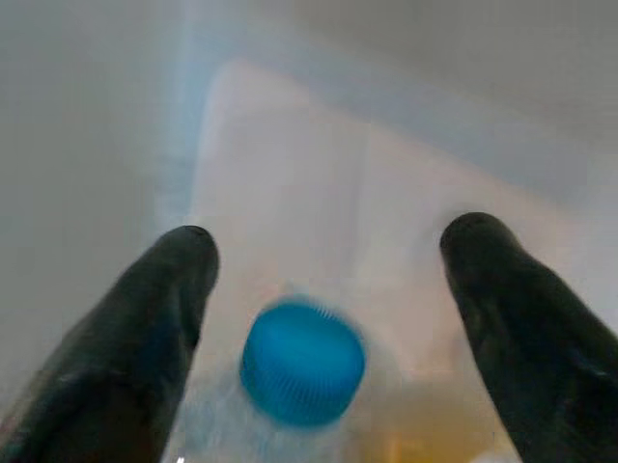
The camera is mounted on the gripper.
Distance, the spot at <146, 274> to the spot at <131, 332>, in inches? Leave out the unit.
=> 0.5
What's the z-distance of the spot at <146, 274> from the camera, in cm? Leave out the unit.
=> 7.2
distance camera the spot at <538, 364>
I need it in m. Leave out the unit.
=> 0.063
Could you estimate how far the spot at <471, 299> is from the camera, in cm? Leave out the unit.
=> 8.2
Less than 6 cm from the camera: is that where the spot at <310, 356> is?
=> No.
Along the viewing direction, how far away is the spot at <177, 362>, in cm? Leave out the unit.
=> 7.2
